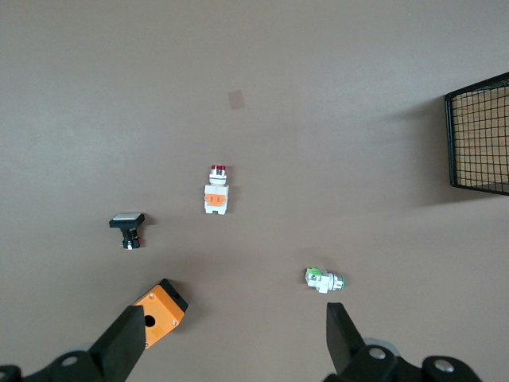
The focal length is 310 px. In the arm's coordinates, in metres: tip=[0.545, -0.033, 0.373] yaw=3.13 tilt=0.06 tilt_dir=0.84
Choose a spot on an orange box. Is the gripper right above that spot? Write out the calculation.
Orange box: pixel (160, 313)
Going straight down, the gripper lands at: (260, 200)
Gap right in the image ≈ -0.167 m
Gap up in the image ≈ -0.175 m
Image right, in the arm's axes = (cos(yaw), sin(yaw)) = (cos(3.13), sin(3.13)) = (-1.000, 0.012)
Image up, in the arm's axes = (-sin(yaw), cos(yaw)) = (-0.012, -1.000)
Move = gap right * image right + gap up * image up = -0.167 * (-1.000, 0.012) + (-0.175) * (-0.012, -1.000) = (0.169, 0.173) m
Goal = tip + move = (0.545, -0.033) + (0.169, 0.173) = (0.714, 0.140) m
Length of the move = sqrt(0.169^2 + 0.173^2) = 0.242 m
Lined up (within 0.02 m)? 0.242 >= 0.02, so no
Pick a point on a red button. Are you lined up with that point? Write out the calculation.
Red button: pixel (216, 192)
Going straight down, the gripper lands at: (260, 200)
Gap right in the image ≈ -0.072 m
Gap up in the image ≈ 0.019 m
Image right, in the arm's axes = (cos(yaw), sin(yaw)) = (cos(3.13), sin(3.13)) = (-1.000, 0.012)
Image up, in the arm's axes = (-sin(yaw), cos(yaw)) = (-0.012, -1.000)
Move = gap right * image right + gap up * image up = -0.072 * (-1.000, 0.012) + 0.019 * (-0.012, -1.000) = (0.072, -0.020) m
Goal = tip + move = (0.545, -0.033) + (0.072, -0.020) = (0.617, -0.053) m
Length of the move = sqrt(0.072^2 + (-0.020)^2) = 0.075 m
Lined up (within 0.02 m)? 0.075 >= 0.02, so no
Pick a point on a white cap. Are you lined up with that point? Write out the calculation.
White cap: pixel (128, 229)
Going straight down, the gripper lands at: (260, 200)
Gap right in the image ≈ -0.228 m
Gap up in the image ≈ -0.043 m
Image right, in the arm's axes = (cos(yaw), sin(yaw)) = (cos(3.13), sin(3.13)) = (-1.000, 0.012)
Image up, in the arm's axes = (-sin(yaw), cos(yaw)) = (-0.012, -1.000)
Move = gap right * image right + gap up * image up = -0.228 * (-1.000, 0.012) + (-0.043) * (-0.012, -1.000) = (0.229, 0.040) m
Goal = tip + move = (0.545, -0.033) + (0.229, 0.040) = (0.774, 0.007) m
Length of the move = sqrt(0.229^2 + 0.040^2) = 0.232 m
Lined up (within 0.02 m)? 0.232 >= 0.02, so no
